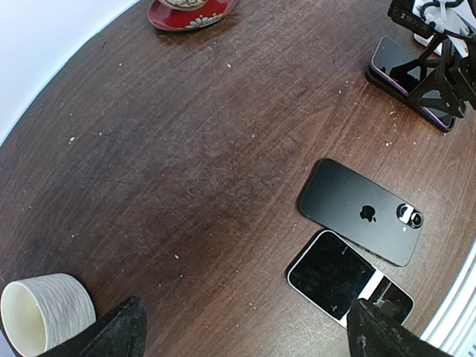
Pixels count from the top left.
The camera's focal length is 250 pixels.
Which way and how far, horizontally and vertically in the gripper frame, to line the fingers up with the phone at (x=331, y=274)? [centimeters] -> 8.7 centimetres to the right, 9.5 centimetres down
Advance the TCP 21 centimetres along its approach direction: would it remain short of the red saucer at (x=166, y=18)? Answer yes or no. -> yes
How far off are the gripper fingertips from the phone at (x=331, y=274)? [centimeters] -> ~17.4 centimetres
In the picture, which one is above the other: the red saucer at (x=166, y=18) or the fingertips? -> the red saucer at (x=166, y=18)
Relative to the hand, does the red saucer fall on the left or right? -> left
